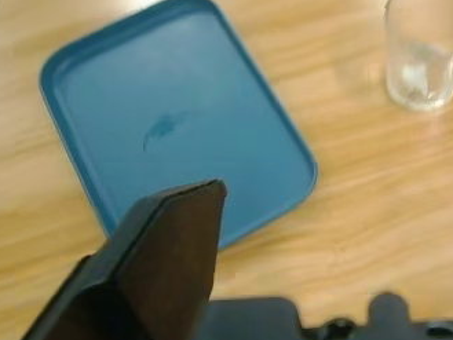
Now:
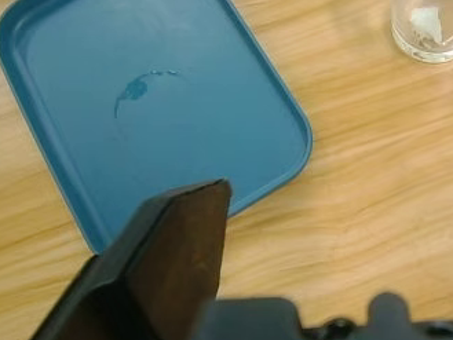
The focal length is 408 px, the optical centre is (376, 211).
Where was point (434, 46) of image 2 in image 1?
[421, 97]
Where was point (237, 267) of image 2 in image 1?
[245, 281]
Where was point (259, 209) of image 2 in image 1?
[269, 231]
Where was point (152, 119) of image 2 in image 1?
[178, 151]
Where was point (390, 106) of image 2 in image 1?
[384, 146]
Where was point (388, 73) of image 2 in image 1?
[383, 118]
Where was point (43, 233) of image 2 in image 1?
[74, 248]
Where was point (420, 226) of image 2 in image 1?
[408, 247]
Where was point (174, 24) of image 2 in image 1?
[200, 72]
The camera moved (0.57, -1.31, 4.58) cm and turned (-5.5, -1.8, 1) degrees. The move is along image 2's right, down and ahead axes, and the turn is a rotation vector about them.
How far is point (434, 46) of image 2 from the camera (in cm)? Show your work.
Match in image 1: (421, 97)
Lens distortion: small
With the camera's turn undone = (421, 97) rotated by (5.5, 1.8, -1) degrees = (433, 52)
Disparity in y = 52 − 46 = 6 px, too small to triangulate
Depth by eye ≈ 28.7 cm
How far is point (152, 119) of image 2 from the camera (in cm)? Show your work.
Match in image 1: (178, 151)
Lens distortion: small
With the camera's turn undone = (178, 151) rotated by (5.5, 1.8, -1) degrees = (189, 115)
Disparity in x = 189 − 152 = 37 px
Pixels from centre = 189 − 376 = -187 px
Depth = (focal length × move right − pixels from centre × move ahead) ÷ disparity = (408 × 0.57 − (-187) × 4.58) ÷ 37 = (232.56 − (-856.46)) ÷ 37 = 1089.02 ÷ 37 = 29.4 cm
